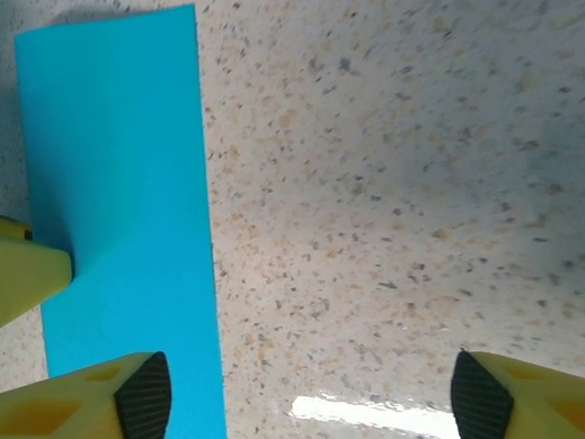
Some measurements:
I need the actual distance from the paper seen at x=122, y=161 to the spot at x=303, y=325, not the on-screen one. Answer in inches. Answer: 4.1 inches
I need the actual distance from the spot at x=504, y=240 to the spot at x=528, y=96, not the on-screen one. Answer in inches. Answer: 1.5 inches
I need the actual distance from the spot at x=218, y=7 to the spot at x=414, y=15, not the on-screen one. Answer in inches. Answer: 2.9 inches
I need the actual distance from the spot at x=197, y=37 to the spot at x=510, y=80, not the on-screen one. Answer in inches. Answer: 4.3 inches
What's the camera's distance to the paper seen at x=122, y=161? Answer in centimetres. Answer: 19.0 centimetres
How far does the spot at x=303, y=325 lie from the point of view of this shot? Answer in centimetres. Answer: 15.3 centimetres
